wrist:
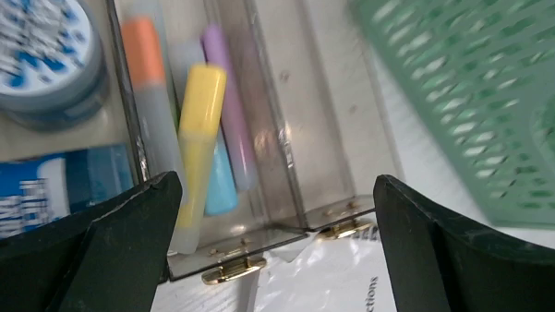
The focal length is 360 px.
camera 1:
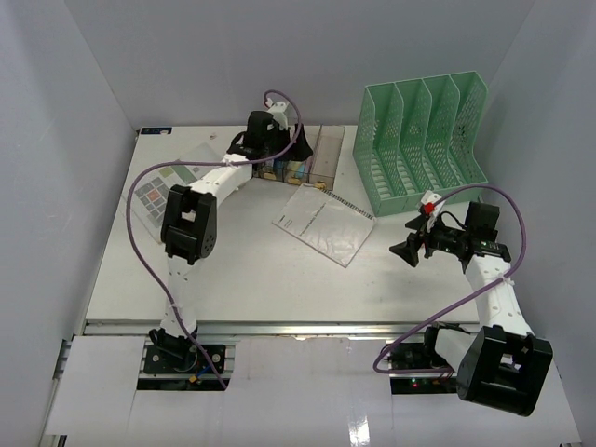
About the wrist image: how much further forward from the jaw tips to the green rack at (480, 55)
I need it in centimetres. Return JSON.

{"result_cm": 13.1}

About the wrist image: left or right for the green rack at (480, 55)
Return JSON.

{"result": "right"}

